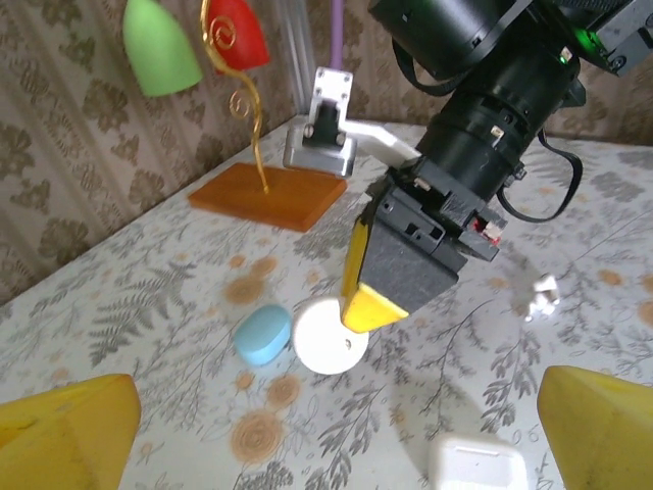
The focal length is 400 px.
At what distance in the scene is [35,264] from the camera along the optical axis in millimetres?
520

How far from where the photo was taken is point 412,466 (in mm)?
275

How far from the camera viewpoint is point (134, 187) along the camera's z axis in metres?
0.614

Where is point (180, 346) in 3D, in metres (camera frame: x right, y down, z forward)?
(-0.148, 0.100, 0.392)

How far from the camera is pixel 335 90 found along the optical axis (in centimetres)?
21.1

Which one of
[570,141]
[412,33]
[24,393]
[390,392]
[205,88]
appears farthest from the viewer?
[205,88]

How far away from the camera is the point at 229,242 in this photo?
52.4cm

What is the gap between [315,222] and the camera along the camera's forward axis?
0.533 meters

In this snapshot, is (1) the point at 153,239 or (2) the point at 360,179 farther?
(2) the point at 360,179

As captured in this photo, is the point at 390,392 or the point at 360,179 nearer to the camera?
the point at 390,392

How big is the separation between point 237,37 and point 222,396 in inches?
18.14

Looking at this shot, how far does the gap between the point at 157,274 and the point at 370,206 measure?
35.3cm

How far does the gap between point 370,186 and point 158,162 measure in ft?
1.600

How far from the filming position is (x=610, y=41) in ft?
0.622

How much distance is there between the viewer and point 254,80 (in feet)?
2.541

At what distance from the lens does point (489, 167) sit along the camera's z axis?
8.79 inches

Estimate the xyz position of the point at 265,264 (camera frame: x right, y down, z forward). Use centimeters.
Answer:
(-7.7, 2.3, 47.5)

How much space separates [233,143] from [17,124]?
35.2cm

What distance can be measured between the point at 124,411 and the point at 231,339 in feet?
1.014

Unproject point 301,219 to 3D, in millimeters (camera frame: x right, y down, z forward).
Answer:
(-37, -33, 514)

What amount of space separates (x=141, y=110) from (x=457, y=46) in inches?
21.00

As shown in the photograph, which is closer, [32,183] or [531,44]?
[531,44]

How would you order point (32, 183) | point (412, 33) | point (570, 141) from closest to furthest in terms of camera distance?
point (412, 33), point (32, 183), point (570, 141)
